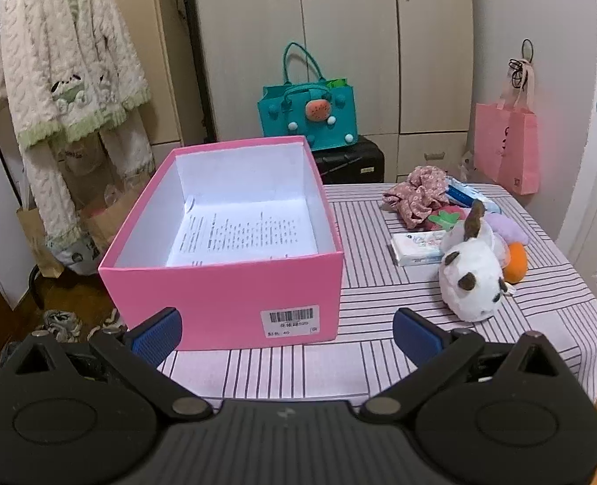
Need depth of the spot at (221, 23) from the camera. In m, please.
Approximately 0.911 metres.
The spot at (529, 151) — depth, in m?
Approximately 0.811 metres.
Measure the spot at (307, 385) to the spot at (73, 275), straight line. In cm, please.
Approximately 162.4 centimetres.
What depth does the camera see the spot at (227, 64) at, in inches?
Approximately 39.3 inches.
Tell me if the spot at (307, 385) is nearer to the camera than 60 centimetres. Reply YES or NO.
YES.
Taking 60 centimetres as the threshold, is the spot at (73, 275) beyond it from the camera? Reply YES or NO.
YES.
